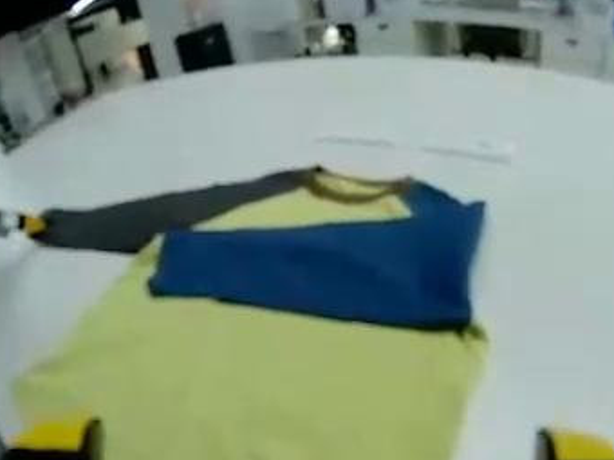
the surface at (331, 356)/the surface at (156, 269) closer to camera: The surface at (331, 356)
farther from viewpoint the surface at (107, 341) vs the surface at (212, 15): The surface at (212, 15)
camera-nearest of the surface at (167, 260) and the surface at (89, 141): The surface at (167, 260)
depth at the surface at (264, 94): 88.4 centimeters
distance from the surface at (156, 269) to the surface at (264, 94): 63.2 centimeters
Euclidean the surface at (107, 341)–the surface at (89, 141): 84.2 centimeters
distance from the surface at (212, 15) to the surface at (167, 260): 266.6 centimeters
